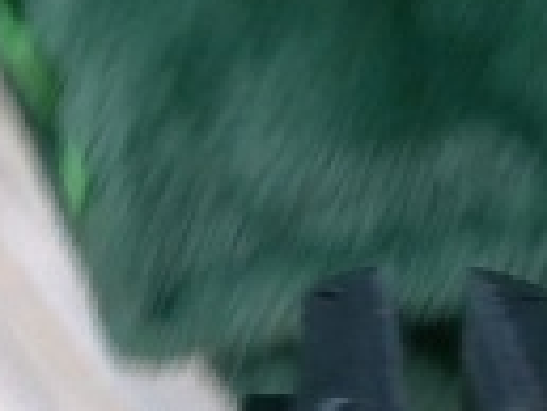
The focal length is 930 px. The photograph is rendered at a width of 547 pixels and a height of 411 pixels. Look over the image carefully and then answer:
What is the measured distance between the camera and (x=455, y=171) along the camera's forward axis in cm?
13.8

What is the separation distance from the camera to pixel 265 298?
0.474ft

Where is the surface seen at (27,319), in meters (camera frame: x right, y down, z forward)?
(-0.058, 0.027, 0.220)

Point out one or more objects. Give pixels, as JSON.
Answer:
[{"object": "crumpled dark green fuzzy cloth", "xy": [451, 86]}]

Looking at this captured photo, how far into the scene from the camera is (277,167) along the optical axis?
0.145m

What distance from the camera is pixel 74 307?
8.63 inches

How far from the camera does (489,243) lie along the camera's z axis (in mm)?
137

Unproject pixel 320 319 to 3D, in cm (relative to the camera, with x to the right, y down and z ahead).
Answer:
(0.5, 1.1, 9.0)

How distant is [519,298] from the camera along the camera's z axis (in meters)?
0.093

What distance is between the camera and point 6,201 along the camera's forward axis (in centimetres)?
24.8

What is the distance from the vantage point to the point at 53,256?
0.761 feet
